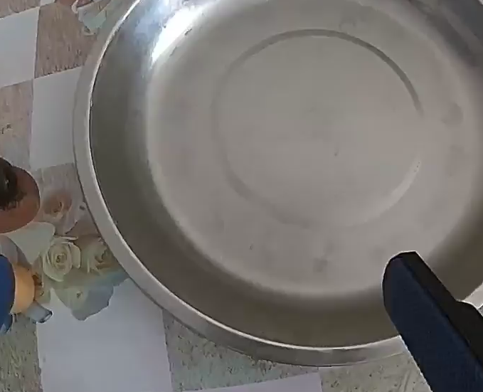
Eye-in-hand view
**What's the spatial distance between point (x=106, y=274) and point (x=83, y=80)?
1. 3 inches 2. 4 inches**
2.

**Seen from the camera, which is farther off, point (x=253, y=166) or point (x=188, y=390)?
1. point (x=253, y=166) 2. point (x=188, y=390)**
1.

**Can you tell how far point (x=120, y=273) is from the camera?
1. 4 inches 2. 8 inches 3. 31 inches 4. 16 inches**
2.

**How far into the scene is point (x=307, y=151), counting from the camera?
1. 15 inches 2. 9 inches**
2.

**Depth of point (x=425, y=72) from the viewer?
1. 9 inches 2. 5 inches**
1.

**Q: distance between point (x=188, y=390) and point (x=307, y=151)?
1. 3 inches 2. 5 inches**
2.

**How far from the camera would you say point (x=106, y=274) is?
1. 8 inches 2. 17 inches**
1.

